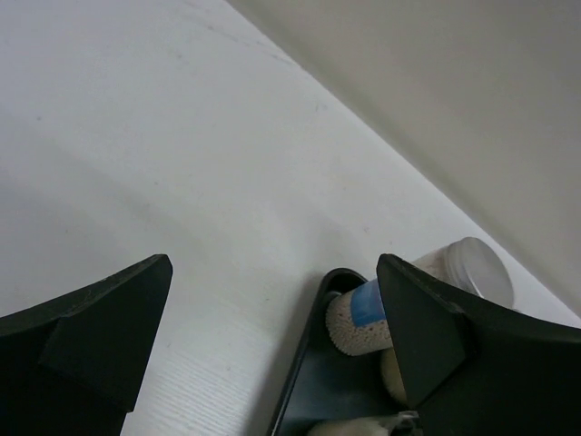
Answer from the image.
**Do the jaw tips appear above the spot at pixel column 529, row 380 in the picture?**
Yes.

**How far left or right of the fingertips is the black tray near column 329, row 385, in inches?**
Right by 1.8 in.

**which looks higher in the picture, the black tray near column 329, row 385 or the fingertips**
The fingertips.

